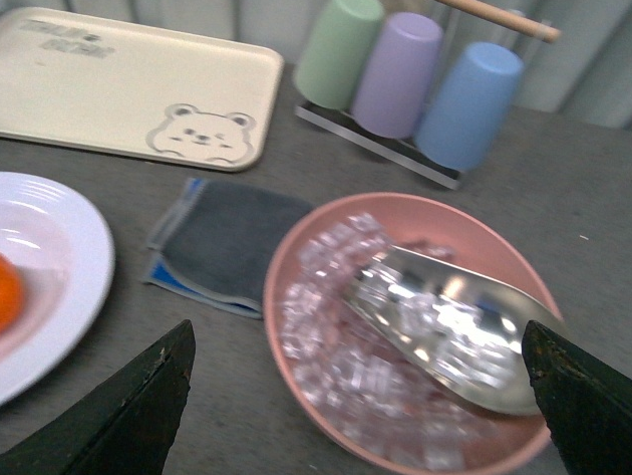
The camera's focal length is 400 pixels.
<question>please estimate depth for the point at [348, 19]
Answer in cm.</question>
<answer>About 38.7 cm.</answer>
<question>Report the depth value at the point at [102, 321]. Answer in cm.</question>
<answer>That's 32.4 cm.</answer>
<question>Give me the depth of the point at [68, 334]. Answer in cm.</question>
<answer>Roughly 28.1 cm from the viewpoint.</answer>
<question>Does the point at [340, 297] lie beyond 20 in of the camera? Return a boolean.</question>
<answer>false</answer>
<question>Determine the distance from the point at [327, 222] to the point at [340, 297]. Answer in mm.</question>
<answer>It comes to 57 mm.</answer>
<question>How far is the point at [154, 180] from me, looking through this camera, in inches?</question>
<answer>Roughly 16.7 in from the viewpoint.</answer>
